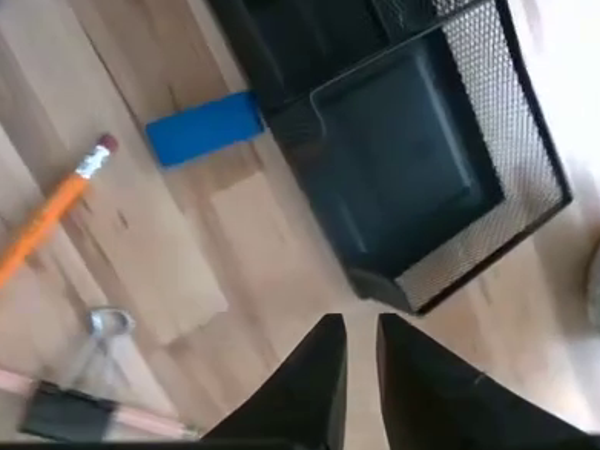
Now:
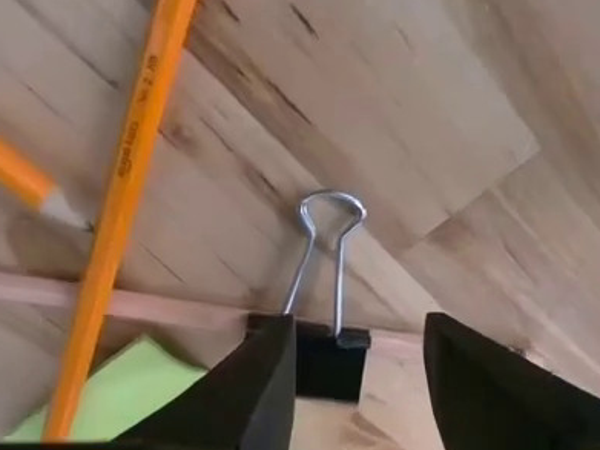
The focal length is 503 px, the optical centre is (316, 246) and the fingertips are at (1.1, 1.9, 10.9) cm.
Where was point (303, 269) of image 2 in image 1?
[84, 357]
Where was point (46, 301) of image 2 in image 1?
out of view
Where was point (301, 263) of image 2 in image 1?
[84, 353]
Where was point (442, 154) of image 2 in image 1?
[179, 299]
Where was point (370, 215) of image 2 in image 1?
[134, 327]
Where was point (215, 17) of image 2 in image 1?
[78, 207]
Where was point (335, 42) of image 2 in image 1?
[137, 234]
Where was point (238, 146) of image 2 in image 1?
[68, 273]
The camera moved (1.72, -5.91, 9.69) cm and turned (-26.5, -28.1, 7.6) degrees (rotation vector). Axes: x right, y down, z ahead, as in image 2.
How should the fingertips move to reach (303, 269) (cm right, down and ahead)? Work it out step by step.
Same point in image 1: (84, 357)
Lens distortion: small
Corrected for the turn = (84, 357) rotated by (26.5, 28.1, -7.6) degrees = (348, 128)
Disparity in y = 128 − 269 = -141 px
Pixels from centre = 128 − 246 = -118 px
Depth = (focal length × move down − pixels from centre × move ahead) ÷ disparity = (503 × (-5.91) − (-118) × 9.69) ÷ (-141) = (-2972.73 − (-1143.42)) ÷ (-141) = -1829.31 ÷ (-141) = 13.0 cm
Right of the camera = (x − centre x) × depth ÷ focal length = (303 − 316) × 13.0 ÷ 503 = -0.3 cm
Down from the camera = (y − centre y) × depth ÷ focal length = (269 − 246) × 13.0 ÷ 503 = 0.6 cm
From the fingertips = (right, down, depth) − fingertips = (-0.3, 0.6, 13.0) − (1.1, 1.9, 10.9) = (-1.4, -1.3, 2.1) cm
Between the fingers? no
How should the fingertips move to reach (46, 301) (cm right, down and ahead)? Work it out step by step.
Same point in image 1: out of view, so can't triangulate
Estimated depth ≈ 12.9 cm
Right of the camera = (x − centre x) × depth ÷ focal length = (46 − 316) × 12.9 ÷ 503 = -6.9 cm
Down from the camera = (y − centre y) × depth ÷ focal length = (301 − 246) × 12.9 ÷ 503 = 1.4 cm
From the fingertips = (right, down, depth) − fingertips = (-6.9, 1.4, 12.9) − (1.1, 1.9, 10.9) = (-8.0, -0.5, 2.0) cm
Between the fingers? no
